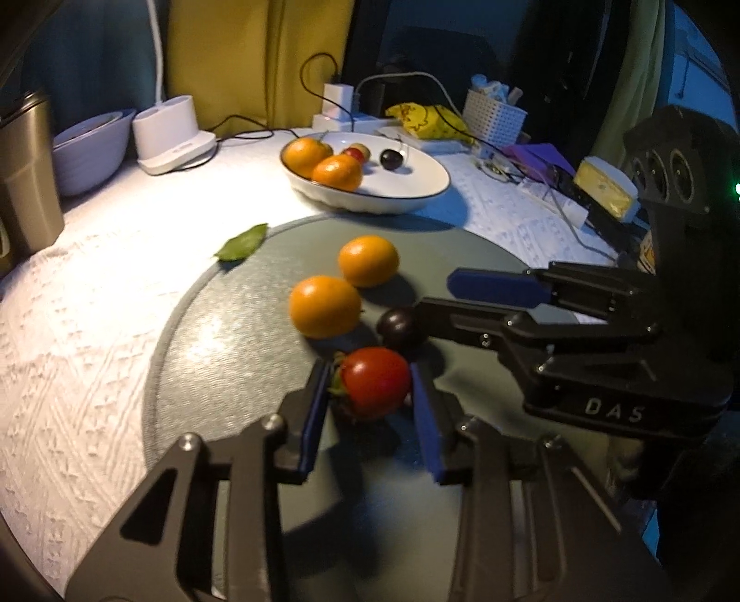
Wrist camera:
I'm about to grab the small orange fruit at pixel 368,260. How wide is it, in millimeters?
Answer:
about 36 mm
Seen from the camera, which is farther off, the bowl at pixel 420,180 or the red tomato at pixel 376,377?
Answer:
the bowl
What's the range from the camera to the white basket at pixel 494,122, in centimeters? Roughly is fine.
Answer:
about 41 cm
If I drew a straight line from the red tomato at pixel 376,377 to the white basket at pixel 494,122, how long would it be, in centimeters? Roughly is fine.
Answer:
about 53 cm
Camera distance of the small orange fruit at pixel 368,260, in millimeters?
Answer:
about 162 mm
